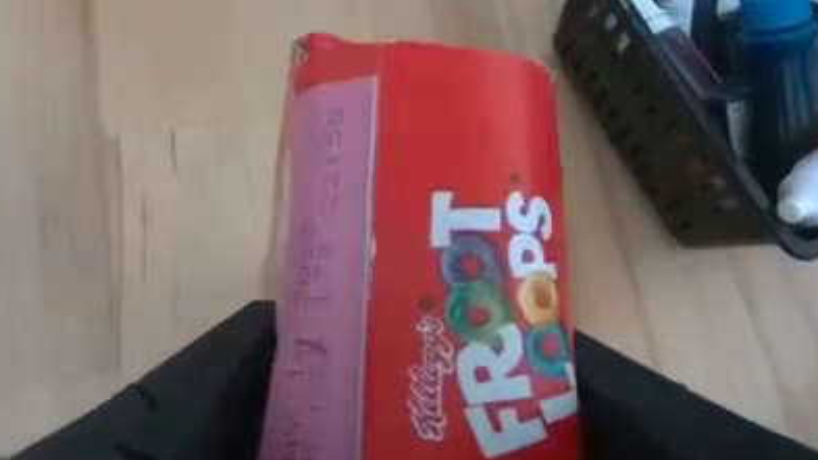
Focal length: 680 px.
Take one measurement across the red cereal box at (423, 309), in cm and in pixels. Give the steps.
Actual span: about 3.3 cm
Edges: (279, 309), (567, 309)
Apparent span = 567 - 279 = 288 px
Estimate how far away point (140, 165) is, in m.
0.21
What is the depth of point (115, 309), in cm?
19.2
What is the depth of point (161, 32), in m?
0.22
